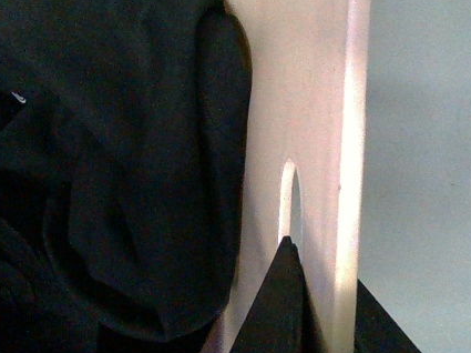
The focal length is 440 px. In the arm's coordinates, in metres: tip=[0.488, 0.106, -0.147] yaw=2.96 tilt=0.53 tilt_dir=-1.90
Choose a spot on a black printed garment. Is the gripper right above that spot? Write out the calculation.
Black printed garment: at (74, 97)
Going straight down, the gripper lands at: (273, 226)
Gap right in the picture ~ -0.084 m
Gap up in the picture ~ 0.046 m
Picture right, in the arm's axes = (cos(yaw), sin(yaw)) = (cos(2.96), sin(2.96)) = (-0.984, 0.181)
Picture up, in the arm's axes = (-sin(yaw), cos(yaw)) = (-0.181, -0.984)
Move = gap right * picture right + gap up * picture up = -0.084 * (-0.984, 0.181) + 0.046 * (-0.181, -0.984) = (0.074, -0.060) m
Target = tip + move = (0.488, 0.106) + (0.074, -0.060) = (0.562, 0.046) m
Length of the move = sqrt(0.074**2 + (-0.060)**2) = 0.095 m
Lined up (within 0.02 m)? 0.095 >= 0.02, so no
